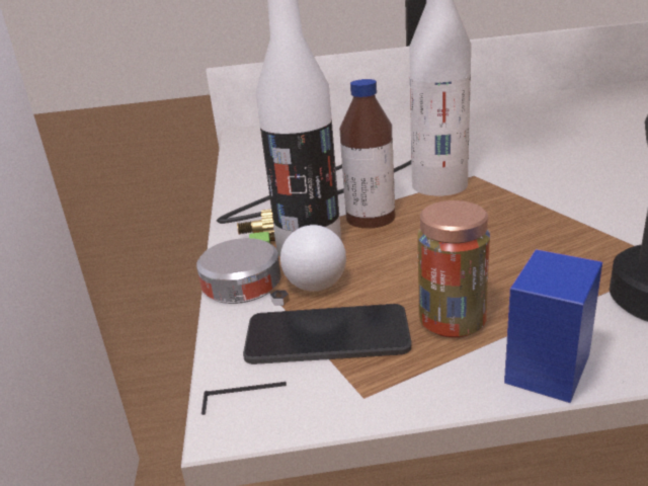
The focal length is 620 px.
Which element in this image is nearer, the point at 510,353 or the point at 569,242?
the point at 510,353

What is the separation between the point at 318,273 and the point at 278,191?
0.364 feet

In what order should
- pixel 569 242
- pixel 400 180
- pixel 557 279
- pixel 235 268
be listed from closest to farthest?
pixel 557 279
pixel 235 268
pixel 569 242
pixel 400 180

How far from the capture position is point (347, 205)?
75.3cm

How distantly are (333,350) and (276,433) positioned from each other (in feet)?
0.314

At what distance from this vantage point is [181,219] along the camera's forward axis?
2.856 meters

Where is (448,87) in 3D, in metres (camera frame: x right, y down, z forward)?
(0.151, -0.190, 0.751)

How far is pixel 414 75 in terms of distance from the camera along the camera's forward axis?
765 mm

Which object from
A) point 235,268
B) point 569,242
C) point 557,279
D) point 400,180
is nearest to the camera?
point 557,279

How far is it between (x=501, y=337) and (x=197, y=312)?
1715mm

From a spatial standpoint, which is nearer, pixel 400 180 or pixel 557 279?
pixel 557 279

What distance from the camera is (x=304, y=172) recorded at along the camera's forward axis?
636 mm

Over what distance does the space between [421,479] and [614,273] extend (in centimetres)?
101.0

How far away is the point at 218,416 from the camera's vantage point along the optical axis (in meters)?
0.481

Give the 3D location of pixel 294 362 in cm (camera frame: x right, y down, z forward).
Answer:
(-2.6, 10.4, 53.2)

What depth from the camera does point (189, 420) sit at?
1.573ft

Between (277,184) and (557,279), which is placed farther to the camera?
(277,184)

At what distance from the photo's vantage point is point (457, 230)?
49.1 cm

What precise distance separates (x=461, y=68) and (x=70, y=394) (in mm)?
908

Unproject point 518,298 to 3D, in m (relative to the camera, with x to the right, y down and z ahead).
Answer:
(0.141, 0.040, 0.445)

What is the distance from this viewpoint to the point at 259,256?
0.634 m

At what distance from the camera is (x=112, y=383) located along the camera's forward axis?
1.421m

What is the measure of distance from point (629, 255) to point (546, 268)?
16.2cm
